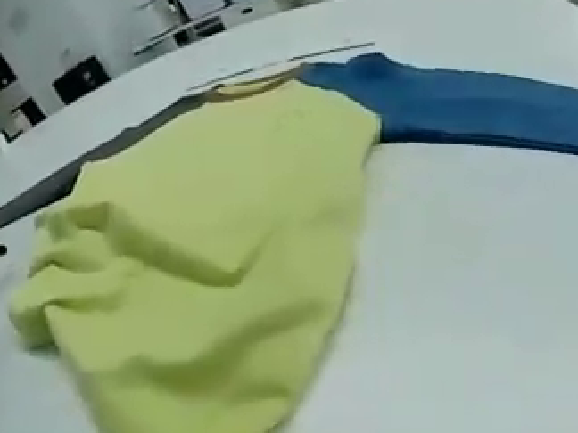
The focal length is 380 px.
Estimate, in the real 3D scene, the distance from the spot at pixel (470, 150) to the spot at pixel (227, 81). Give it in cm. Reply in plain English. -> Close to 38.9 centimeters.
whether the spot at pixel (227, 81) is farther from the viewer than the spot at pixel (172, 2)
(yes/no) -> No
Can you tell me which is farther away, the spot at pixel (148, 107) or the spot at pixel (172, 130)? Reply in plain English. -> The spot at pixel (148, 107), I'd say.
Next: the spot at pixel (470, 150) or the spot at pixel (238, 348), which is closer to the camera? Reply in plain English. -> The spot at pixel (238, 348) is the nearer one.
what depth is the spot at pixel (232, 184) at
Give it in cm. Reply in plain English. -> Its depth is about 24.0 centimeters.
